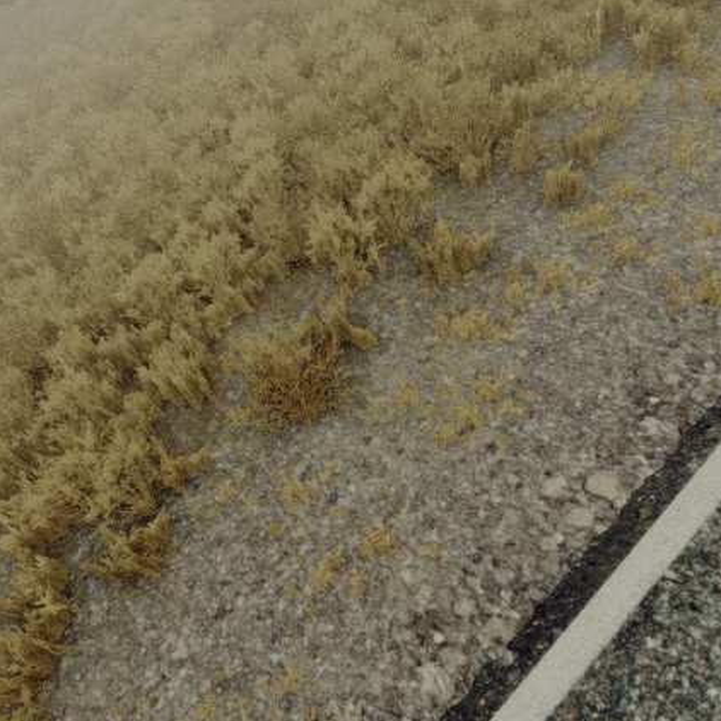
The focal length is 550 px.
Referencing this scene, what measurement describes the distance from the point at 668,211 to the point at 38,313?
5.78 m

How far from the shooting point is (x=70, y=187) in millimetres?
7031

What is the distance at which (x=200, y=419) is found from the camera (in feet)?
14.2

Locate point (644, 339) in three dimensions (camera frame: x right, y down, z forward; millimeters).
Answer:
(1914, -123, 3882)

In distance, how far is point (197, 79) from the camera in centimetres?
837

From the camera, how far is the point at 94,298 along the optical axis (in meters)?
5.55

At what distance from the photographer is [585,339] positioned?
3996mm

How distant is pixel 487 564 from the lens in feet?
10.00

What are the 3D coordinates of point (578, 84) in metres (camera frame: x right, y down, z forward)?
(2.32, -2.94, 6.37)

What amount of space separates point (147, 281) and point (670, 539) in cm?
458

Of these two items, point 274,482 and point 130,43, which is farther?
point 130,43

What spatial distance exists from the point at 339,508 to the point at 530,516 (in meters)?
1.15

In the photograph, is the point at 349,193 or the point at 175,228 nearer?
the point at 349,193

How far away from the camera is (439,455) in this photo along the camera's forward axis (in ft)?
11.9

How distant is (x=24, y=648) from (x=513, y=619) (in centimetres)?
286

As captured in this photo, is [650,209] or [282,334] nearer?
[282,334]

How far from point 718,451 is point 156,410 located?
3805 millimetres

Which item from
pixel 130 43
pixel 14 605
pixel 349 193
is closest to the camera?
pixel 14 605

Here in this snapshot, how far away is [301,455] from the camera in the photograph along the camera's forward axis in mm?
3861

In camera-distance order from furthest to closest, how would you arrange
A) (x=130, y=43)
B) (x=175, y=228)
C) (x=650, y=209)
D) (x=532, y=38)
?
1. (x=130, y=43)
2. (x=532, y=38)
3. (x=175, y=228)
4. (x=650, y=209)

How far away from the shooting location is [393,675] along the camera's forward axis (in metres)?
2.76

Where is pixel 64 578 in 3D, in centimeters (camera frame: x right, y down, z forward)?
(-207, 152, 355)

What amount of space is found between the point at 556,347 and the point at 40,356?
4992mm
